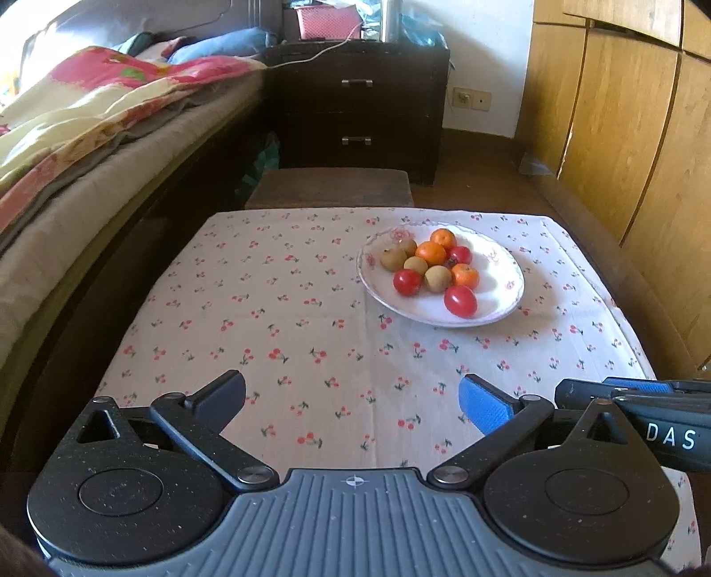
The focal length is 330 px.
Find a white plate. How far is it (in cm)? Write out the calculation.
Location: (500, 291)
Edges: (358, 253), (522, 294)
Size in the image = sqrt((522 - 358)^2 + (294 - 253)^2) = 169 px
Actual size: about 18.3 cm
Distance = focal length * actual size / size in the image = 330 * 18.3 / 169 = 35.7 cm
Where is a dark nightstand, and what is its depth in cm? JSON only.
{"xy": [366, 104], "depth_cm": 91.0}
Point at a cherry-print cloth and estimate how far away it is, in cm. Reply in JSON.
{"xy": [351, 385], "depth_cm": 28.0}
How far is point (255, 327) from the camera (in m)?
0.323
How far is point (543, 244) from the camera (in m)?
0.436
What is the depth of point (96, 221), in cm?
28.9
